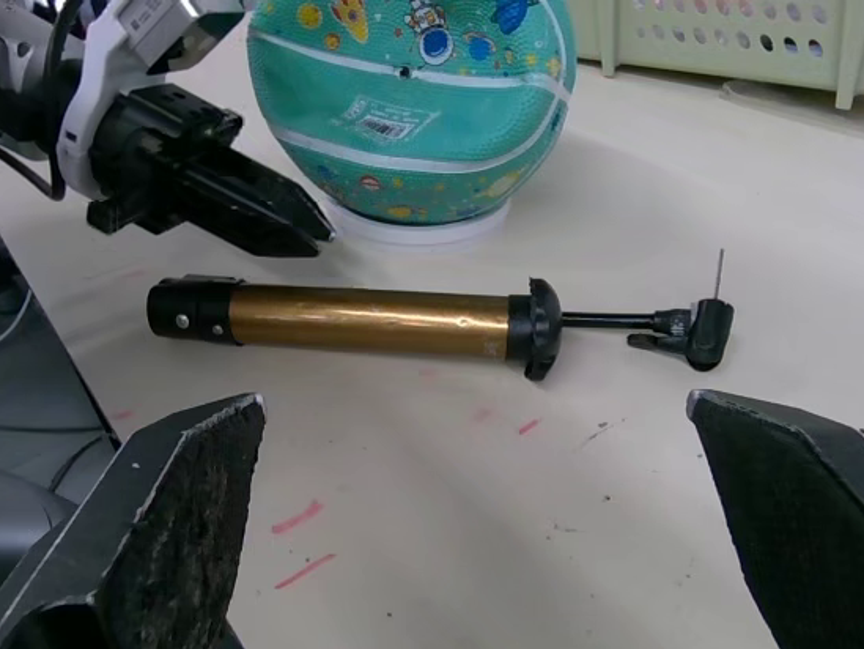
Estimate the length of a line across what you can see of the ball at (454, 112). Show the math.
Real size ≈ 16.1 cm
Endpoints: (263, 112), (565, 112)
Size in the image = 565 − 263 = 302 px
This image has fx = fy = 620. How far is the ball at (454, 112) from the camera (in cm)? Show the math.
Depth = focal length × real size ÷ size in the image = 620 × 16.1 ÷ 302 = 33.1 cm
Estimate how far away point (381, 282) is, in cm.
32.6
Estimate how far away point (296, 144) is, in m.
0.330
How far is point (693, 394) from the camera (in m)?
0.103
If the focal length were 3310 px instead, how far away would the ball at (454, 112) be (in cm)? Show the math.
Depth = focal length × real size ÷ size in the image = 3310 × 16.1 ÷ 302 = 176.5 cm
